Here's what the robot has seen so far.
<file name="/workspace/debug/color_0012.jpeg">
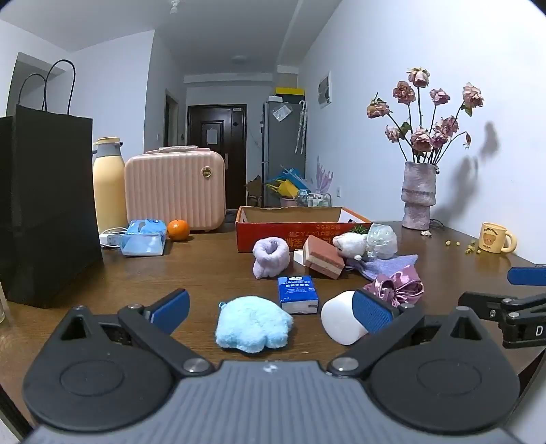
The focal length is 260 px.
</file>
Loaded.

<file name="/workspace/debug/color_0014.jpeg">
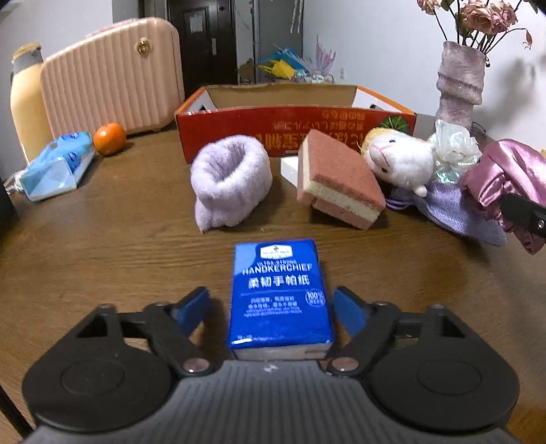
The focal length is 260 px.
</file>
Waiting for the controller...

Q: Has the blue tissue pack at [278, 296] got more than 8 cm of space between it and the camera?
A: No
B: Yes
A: B
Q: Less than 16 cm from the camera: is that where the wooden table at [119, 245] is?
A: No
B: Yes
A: A
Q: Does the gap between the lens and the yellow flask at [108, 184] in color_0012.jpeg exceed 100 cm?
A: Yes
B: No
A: B
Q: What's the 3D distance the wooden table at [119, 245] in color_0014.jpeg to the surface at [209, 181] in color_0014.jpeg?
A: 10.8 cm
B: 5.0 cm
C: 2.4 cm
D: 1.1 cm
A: A
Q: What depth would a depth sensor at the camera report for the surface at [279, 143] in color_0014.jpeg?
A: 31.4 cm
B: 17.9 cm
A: A
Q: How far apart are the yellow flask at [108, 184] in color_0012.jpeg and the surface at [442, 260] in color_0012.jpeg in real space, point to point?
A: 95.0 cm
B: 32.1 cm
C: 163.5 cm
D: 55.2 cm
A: A
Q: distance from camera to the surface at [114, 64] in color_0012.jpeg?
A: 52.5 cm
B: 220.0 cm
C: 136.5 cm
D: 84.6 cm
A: B
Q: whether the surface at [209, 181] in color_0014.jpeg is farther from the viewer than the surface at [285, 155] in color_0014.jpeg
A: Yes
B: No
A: B
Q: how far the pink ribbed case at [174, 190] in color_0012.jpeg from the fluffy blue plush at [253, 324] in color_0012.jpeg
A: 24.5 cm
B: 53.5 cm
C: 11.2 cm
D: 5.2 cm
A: B
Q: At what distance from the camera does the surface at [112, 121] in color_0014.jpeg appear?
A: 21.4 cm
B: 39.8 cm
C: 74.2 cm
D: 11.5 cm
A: B
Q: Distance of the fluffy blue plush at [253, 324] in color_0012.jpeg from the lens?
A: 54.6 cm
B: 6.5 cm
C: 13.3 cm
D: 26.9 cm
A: D
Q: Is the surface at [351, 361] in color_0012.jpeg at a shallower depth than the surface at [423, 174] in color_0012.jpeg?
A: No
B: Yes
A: B
